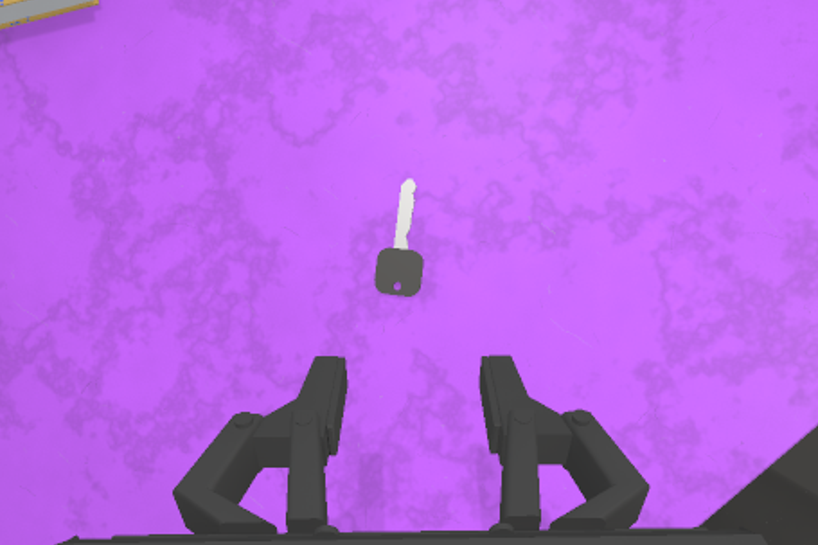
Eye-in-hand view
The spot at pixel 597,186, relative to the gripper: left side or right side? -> Pretty sure it's right.
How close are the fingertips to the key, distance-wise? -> 9 cm from the fingertips.
